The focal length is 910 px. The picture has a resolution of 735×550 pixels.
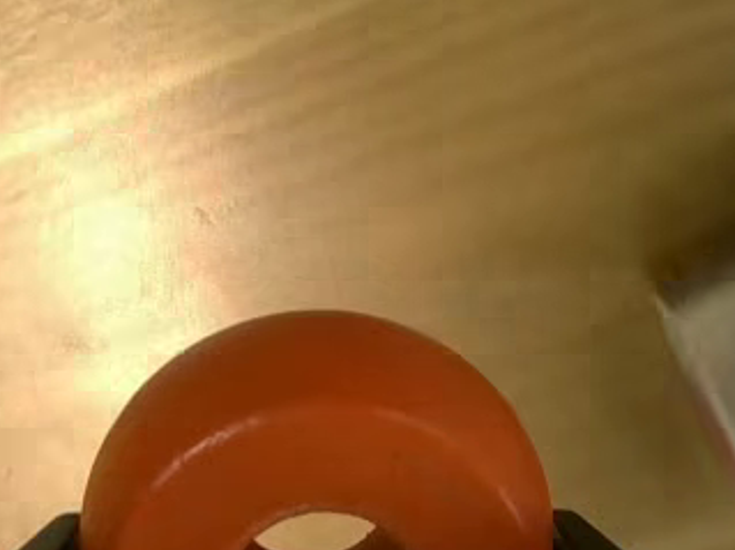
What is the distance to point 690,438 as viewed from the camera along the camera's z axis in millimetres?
231

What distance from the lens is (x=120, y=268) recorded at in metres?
0.196

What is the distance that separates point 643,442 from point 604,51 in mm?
99

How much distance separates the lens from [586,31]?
188 millimetres

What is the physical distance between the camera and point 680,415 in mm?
228

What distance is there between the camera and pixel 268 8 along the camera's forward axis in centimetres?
17.8

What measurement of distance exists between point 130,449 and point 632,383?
0.543 feet

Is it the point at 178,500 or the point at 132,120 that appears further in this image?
the point at 132,120

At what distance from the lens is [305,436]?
78 mm

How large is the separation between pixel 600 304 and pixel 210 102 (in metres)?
0.100

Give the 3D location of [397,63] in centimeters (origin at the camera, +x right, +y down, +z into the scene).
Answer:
(0.6, -4.4, 18.6)

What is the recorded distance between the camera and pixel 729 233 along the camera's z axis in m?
0.210

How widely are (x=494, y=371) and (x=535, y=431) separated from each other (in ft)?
0.067

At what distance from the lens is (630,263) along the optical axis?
8.28 inches

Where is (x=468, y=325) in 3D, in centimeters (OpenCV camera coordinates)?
(2.3, 1.2, 21.2)

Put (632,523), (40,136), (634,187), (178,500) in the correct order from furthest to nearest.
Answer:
1. (632,523)
2. (634,187)
3. (40,136)
4. (178,500)

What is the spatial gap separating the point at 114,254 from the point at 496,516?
13.3cm

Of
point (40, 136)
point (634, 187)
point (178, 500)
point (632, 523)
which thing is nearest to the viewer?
point (178, 500)

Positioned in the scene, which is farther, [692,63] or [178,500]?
[692,63]

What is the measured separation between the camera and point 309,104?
0.187 m

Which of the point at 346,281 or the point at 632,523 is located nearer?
the point at 346,281

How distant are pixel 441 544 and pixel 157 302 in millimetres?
130

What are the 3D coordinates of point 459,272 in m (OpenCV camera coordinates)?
(0.020, -0.001, 0.206)
